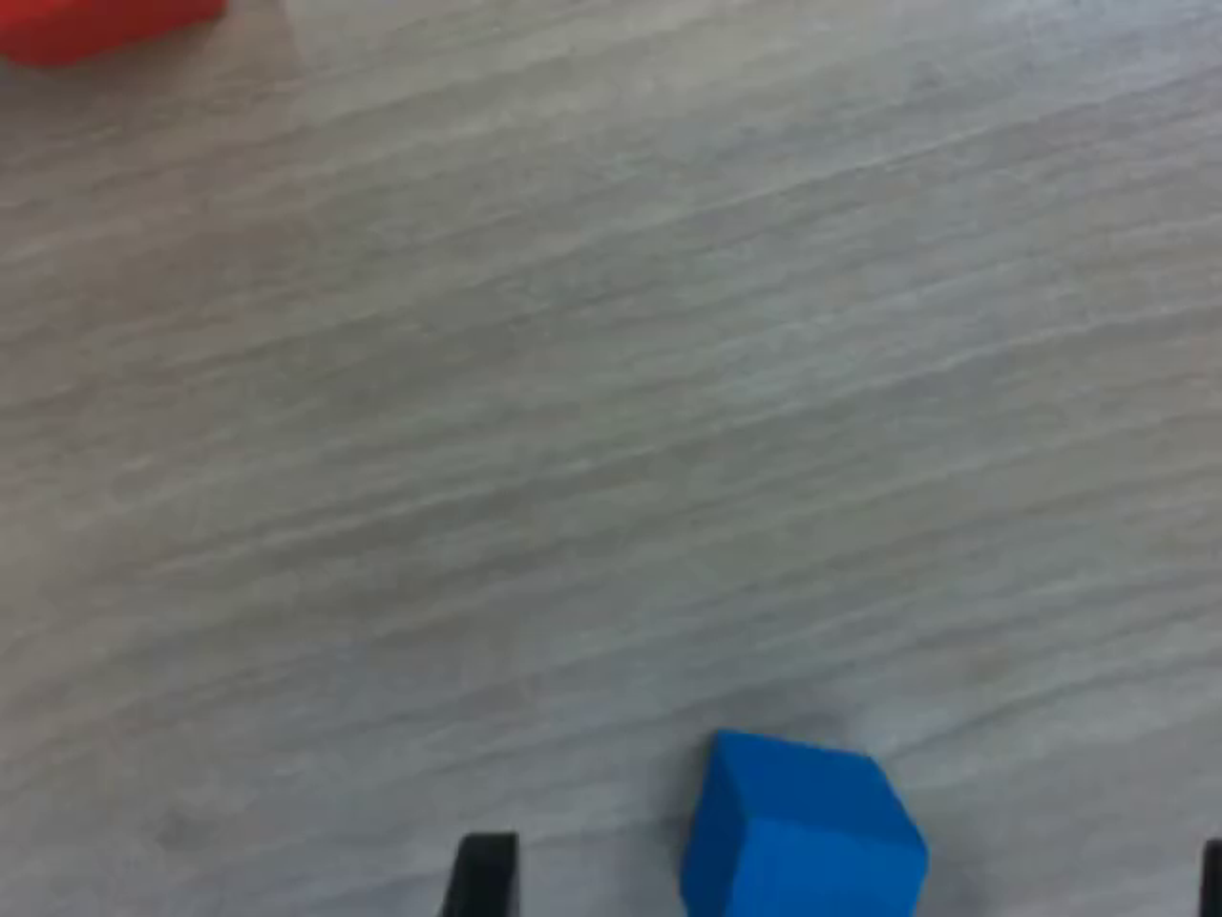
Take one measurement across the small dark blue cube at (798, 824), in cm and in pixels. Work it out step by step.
Physical size ≈ 3.3 cm
Endpoints: (692, 824), (915, 824)
Apparent size = 915 - 692 = 223 px
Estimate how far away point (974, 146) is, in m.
0.159
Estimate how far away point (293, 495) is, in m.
0.162
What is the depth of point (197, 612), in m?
0.165
